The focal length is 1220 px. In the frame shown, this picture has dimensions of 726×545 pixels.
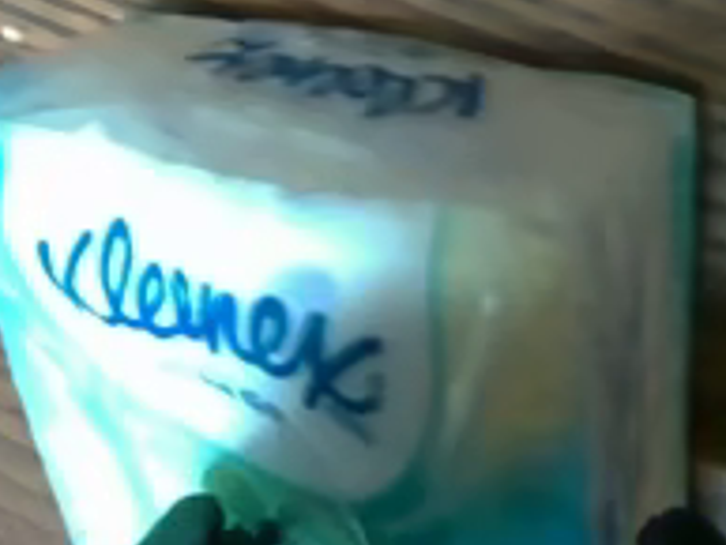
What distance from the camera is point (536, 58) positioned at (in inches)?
3.59

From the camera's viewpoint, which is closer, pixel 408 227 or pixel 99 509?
pixel 408 227

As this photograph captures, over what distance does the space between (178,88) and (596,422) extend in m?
0.039

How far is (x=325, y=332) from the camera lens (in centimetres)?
7.9

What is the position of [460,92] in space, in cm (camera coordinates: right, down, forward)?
(0.7, -1.3, 8.7)

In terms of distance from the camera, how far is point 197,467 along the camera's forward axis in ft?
0.304

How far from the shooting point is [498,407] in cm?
7.7

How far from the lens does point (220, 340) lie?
84 mm

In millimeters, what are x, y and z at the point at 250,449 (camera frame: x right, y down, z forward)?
(-8, 12, 88)

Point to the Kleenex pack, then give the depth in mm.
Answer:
(306,272), 78 mm

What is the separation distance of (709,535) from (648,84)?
0.106 ft

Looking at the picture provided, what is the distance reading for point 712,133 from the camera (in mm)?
87

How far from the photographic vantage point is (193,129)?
86mm

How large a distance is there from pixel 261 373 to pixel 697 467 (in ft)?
0.143

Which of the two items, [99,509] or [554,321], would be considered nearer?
[554,321]

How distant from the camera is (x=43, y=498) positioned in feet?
0.563
